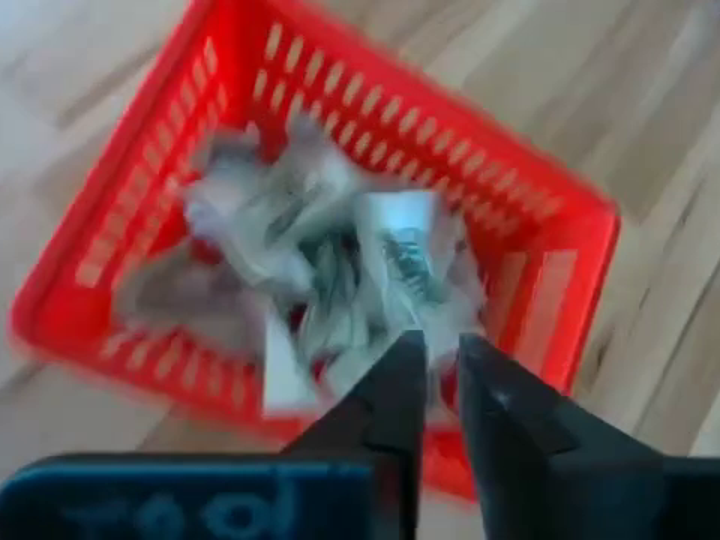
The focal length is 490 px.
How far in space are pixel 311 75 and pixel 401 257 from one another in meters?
0.067

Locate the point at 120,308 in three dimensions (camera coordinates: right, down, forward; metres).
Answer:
(-0.071, 0.012, 0.152)

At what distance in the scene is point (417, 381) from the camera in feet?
0.259

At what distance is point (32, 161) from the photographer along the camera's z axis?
6.71 inches

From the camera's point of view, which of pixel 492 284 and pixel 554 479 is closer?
pixel 554 479

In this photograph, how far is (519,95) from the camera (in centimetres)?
23.4

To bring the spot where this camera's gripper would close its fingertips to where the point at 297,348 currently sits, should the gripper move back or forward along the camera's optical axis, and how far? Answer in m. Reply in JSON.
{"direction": "forward", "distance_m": 0.044}

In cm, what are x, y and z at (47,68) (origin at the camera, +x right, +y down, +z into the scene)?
(-10.6, -6.9, 17.4)

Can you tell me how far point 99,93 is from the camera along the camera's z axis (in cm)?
17.9

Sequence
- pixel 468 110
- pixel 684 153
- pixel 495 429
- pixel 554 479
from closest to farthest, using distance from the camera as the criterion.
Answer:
pixel 554 479 < pixel 495 429 < pixel 468 110 < pixel 684 153

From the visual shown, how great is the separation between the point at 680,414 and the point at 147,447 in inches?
10.15

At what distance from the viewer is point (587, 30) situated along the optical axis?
0.828 ft

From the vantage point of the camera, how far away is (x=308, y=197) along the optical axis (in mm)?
165

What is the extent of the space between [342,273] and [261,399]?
0.054 m

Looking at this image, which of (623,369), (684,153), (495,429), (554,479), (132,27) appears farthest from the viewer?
(684,153)

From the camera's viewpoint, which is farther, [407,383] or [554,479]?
[407,383]

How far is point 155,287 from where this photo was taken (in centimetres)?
16.2

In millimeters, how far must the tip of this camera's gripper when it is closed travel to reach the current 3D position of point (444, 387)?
96

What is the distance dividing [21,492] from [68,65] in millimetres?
181

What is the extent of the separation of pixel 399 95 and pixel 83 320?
11.1cm

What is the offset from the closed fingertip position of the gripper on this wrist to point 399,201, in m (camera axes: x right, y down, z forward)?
(-0.006, -0.044, 0.060)

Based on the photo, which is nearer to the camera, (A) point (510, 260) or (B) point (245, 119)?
(B) point (245, 119)

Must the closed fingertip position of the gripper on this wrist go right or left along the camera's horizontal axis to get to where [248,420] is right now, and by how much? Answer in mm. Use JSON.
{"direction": "left", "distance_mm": 49}

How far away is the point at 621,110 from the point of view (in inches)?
10.02

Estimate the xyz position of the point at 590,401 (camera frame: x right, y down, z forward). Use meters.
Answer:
(0.114, 0.065, 0.229)

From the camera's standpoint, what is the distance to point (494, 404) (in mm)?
76

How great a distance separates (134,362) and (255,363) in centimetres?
5.7
